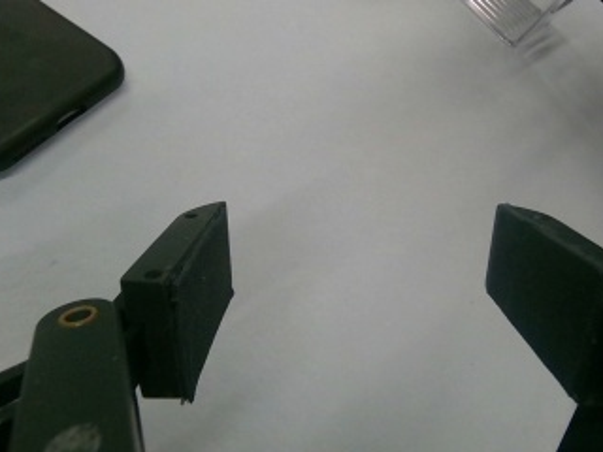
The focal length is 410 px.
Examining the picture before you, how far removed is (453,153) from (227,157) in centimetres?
13.6

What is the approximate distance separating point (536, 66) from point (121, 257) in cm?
34.2

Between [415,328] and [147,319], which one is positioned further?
[415,328]

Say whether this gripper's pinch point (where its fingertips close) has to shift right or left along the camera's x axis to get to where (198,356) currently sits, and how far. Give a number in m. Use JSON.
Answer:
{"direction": "left", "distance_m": 0.035}

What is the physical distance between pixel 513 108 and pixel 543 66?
0.08 metres

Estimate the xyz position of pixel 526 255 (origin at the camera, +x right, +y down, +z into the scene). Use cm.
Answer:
(5.0, 0.6, 8.8)

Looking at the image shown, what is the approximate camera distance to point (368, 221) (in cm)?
19.8

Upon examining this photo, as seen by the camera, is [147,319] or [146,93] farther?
[146,93]

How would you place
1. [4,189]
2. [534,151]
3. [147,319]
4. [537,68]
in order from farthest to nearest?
[537,68] > [534,151] > [4,189] > [147,319]

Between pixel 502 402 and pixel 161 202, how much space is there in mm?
171

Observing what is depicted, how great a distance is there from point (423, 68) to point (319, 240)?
160 mm

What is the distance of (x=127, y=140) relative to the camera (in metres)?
0.17

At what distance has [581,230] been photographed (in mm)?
251

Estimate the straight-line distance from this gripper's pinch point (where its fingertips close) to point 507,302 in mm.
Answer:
41

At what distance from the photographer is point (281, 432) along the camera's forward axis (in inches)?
5.64

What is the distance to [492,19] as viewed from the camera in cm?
33.4

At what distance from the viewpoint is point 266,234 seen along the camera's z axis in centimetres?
17.6

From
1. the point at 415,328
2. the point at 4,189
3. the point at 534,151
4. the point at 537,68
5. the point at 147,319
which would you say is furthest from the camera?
the point at 537,68

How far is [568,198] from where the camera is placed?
0.859 ft

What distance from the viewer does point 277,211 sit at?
0.18 meters

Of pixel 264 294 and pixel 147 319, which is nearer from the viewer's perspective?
pixel 147 319

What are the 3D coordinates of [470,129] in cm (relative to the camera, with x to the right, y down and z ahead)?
(10.9, -6.2, 25.9)

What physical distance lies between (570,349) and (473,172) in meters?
0.18

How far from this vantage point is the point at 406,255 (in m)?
0.20

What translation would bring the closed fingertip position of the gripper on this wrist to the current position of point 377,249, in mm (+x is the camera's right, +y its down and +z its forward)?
(22, 9, 81)

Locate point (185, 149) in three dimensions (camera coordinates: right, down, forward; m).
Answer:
(-0.051, -0.034, 0.182)

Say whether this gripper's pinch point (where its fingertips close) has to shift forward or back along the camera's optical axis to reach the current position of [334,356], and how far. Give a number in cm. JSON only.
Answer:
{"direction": "forward", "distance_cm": 5.1}
